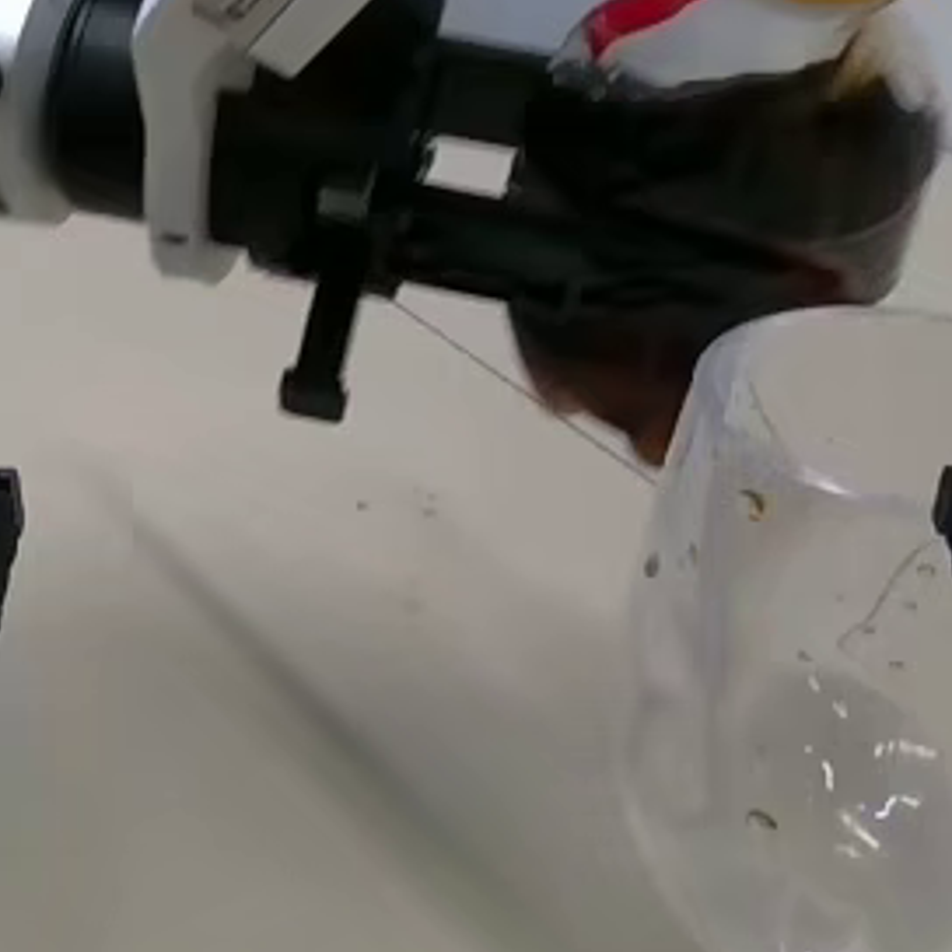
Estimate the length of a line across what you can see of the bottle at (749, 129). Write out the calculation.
True span ≈ 6.9 cm
Edges: (610, 1), (897, 264)
Span in the image = sqrt((897 - 610)^2 + (264 - 1)^2) = 389 px
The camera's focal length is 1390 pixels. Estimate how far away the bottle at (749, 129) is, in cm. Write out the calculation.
Distance = focal length * true span / span in the image = 1390 * 6.9 / 389 = 24.7 cm
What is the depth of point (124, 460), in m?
0.47
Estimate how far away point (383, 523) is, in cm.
44.4
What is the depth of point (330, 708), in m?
0.37
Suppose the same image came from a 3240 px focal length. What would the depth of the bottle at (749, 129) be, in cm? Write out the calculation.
Distance = focal length * true span / span in the image = 3240 * 6.9 / 389 = 57.5 cm
